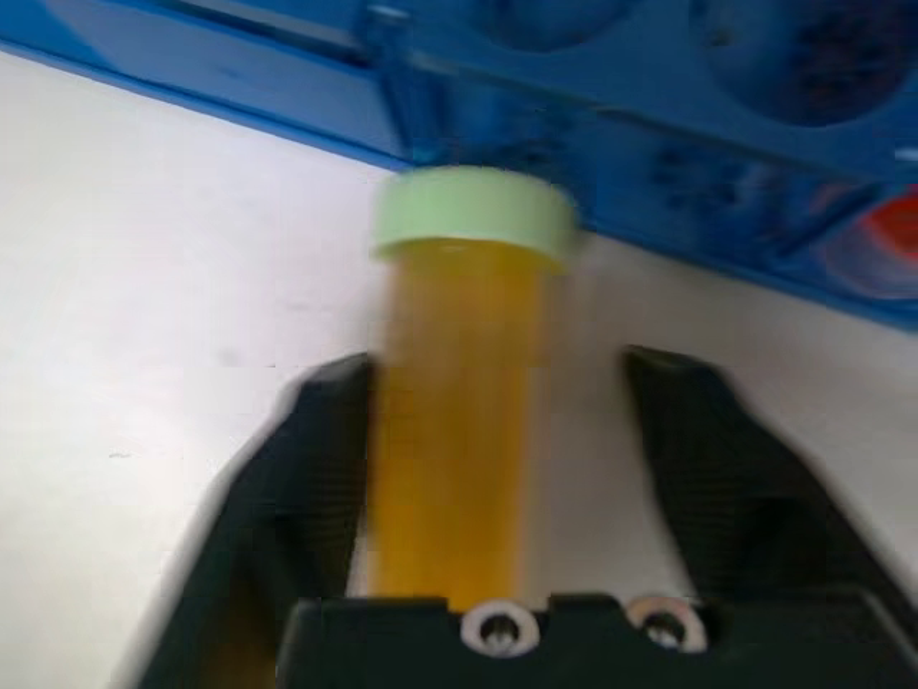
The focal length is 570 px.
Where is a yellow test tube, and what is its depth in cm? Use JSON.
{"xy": [474, 240], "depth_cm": 9.0}
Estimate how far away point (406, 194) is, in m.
0.095
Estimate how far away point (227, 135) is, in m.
0.127
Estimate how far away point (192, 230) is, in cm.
12.7
